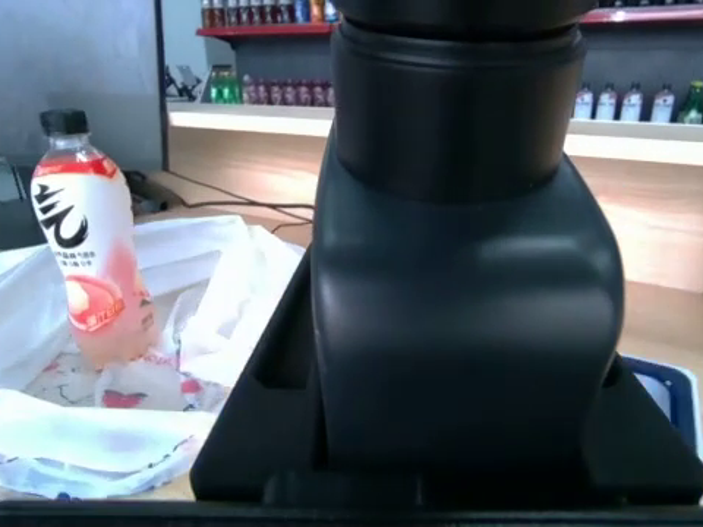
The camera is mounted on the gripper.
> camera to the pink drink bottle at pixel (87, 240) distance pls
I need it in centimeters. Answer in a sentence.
From the viewpoint of this photo, the pink drink bottle at pixel (87, 240) is 35.0 centimeters away.
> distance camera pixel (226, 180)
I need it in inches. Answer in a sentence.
The range from the camera to pixel (226, 180) is 29.1 inches.
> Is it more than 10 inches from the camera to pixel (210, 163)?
yep
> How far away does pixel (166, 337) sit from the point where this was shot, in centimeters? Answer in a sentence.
Pixel (166, 337) sits 41.7 centimeters from the camera.
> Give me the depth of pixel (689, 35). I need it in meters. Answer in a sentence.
The camera is separated from pixel (689, 35) by 1.520 meters.
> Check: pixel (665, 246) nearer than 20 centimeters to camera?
nope
